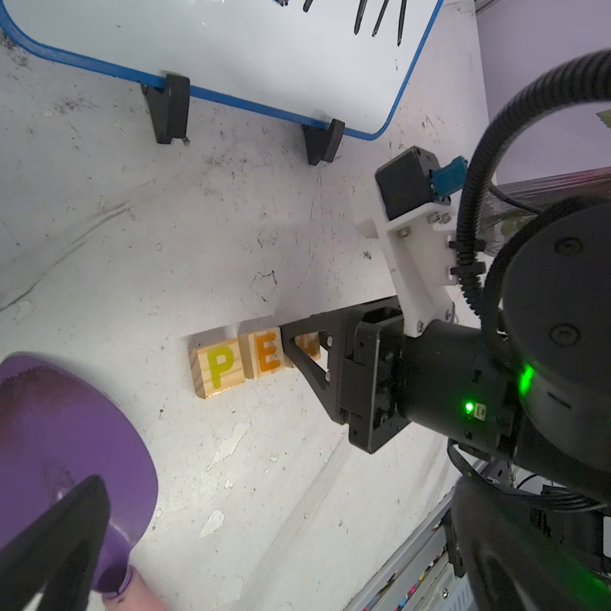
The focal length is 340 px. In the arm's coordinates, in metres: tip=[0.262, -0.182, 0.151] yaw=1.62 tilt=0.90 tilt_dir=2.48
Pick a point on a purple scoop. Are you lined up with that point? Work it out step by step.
Purple scoop: pixel (53, 434)
Where the gripper would land if lowered vertically: (137, 427)
Error right in the picture: about -0.043 m
Error up in the picture: about 0.004 m
Picture right, in the arm's axes = (cos(yaw), sin(yaw)) = (cos(1.62), sin(1.62)) = (-0.049, 0.999)
Picture up, in the arm's axes = (-sin(yaw), cos(yaw)) = (-0.999, -0.049)
Move = error right * picture right + error up * picture up = -0.043 * (-0.049, 0.999) + 0.004 * (-0.999, -0.049) = (-0.002, -0.043) m
Goal = tip + move = (0.262, -0.182) + (-0.002, -0.043) = (0.260, -0.225) m
Length of the move = sqrt((-0.002)^2 + (-0.043)^2) = 0.043 m
Lined up (within 0.02 m)? 0.043 >= 0.02, so no
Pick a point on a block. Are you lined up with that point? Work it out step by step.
Block: pixel (217, 372)
Where the gripper would land if lowered vertically: (137, 427)
Error right in the picture: about 0.042 m
Error up in the picture: about 0.028 m
Picture right, in the arm's axes = (cos(yaw), sin(yaw)) = (cos(1.62), sin(1.62)) = (-0.049, 0.999)
Picture up, in the arm's axes = (-sin(yaw), cos(yaw)) = (-0.999, -0.049)
Move = error right * picture right + error up * picture up = 0.042 * (-0.049, 0.999) + 0.028 * (-0.999, -0.049) = (-0.030, 0.041) m
Goal = tip + move = (0.262, -0.182) + (-0.030, 0.041) = (0.232, -0.141) m
Length of the move = sqrt((-0.030)^2 + 0.041^2) = 0.051 m
Lined up (within 0.02 m)? 0.051 >= 0.02, so no
